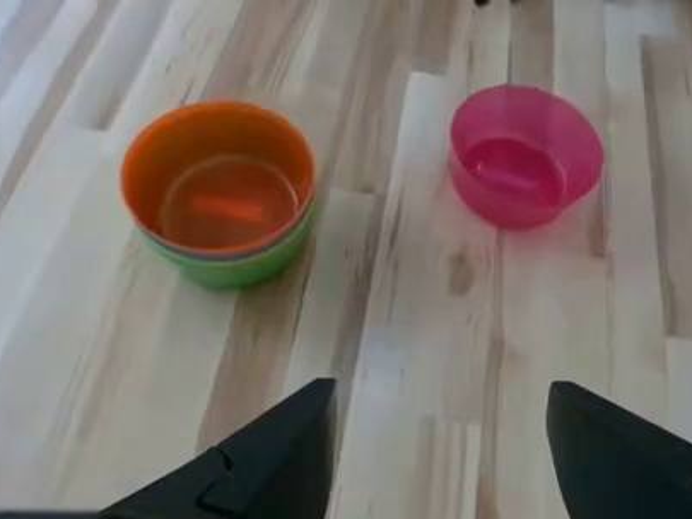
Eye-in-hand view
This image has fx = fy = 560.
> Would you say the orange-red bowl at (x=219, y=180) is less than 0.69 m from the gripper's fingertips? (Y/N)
Y
